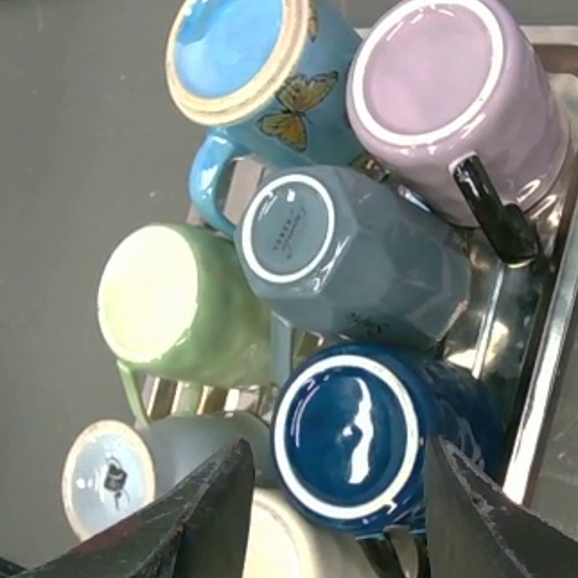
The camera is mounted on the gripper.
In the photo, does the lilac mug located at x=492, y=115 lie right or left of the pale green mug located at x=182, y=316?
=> Right
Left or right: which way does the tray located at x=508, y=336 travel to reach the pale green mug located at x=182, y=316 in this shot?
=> Left
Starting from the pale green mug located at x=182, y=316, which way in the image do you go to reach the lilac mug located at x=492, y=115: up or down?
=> Up
